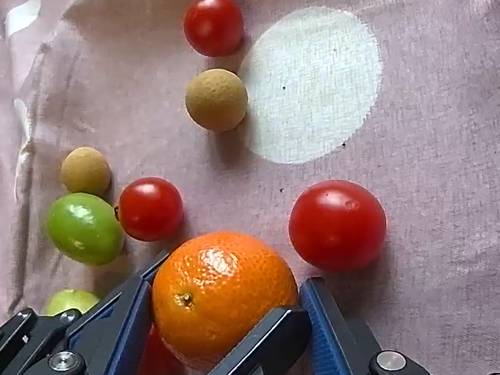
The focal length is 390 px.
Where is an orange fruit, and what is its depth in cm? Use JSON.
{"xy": [214, 288], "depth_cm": 10.2}
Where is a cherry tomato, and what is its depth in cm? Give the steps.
Position in the image: (338, 222)
Opposite edges: (337, 180), (337, 271)
Apparent span = 271 - 180 = 91 px
Physical span ≈ 2.7 cm
Distance from the camera = focal length * physical span / apparent span = 390 * 2.7 / 91 = 11.6 cm
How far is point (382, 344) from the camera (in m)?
0.112
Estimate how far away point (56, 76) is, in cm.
21.8
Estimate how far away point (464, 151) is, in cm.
10.6
